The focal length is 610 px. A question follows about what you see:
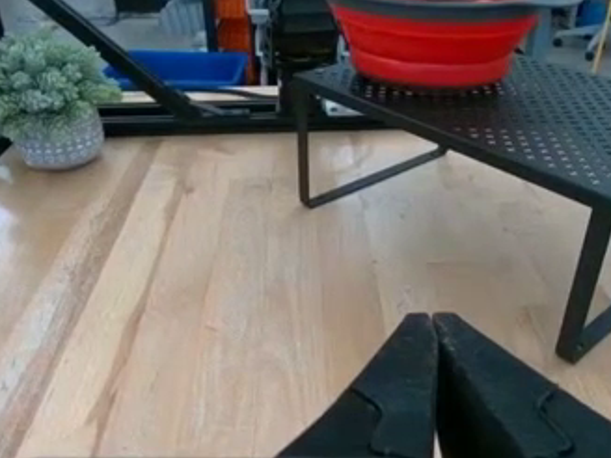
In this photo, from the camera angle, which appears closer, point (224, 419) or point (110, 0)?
point (224, 419)

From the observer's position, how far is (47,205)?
64.5cm

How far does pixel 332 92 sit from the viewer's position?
20.29 inches

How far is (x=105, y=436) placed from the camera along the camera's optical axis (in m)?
0.38

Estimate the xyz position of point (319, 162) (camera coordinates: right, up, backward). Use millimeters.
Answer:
(18, 77, -712)

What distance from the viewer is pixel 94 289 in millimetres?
515

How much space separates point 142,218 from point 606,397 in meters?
0.45

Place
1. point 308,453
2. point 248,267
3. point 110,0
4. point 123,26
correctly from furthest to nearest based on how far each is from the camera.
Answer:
1. point 110,0
2. point 123,26
3. point 248,267
4. point 308,453

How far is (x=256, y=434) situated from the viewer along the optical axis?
378 millimetres

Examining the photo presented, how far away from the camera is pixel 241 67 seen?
256.4 cm

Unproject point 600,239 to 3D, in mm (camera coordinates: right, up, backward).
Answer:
(181, -6, -352)

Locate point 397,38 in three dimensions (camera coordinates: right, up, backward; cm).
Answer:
(7.1, 14.6, -45.7)

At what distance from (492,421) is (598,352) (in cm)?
40.8

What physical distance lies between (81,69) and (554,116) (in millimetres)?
486

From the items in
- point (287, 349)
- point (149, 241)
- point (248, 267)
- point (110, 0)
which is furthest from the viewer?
point (110, 0)

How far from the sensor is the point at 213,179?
683mm

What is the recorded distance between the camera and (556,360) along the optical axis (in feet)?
1.36

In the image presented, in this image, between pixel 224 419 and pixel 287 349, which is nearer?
pixel 224 419

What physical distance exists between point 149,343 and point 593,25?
431.3 cm

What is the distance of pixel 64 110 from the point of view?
2.150 feet

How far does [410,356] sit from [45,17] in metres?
0.76

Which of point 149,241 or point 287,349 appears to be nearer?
point 287,349

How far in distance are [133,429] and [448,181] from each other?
41.8cm
